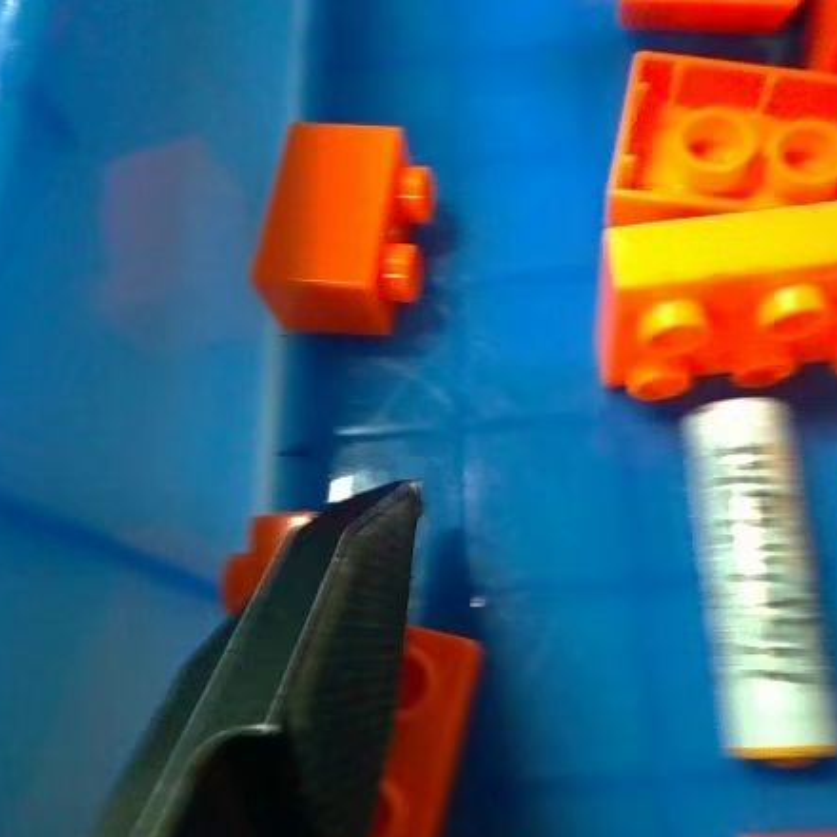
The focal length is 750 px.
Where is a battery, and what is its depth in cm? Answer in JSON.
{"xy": [759, 581], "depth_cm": 10.0}
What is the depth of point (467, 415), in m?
0.12
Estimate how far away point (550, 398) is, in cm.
12.0
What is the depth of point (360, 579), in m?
0.07
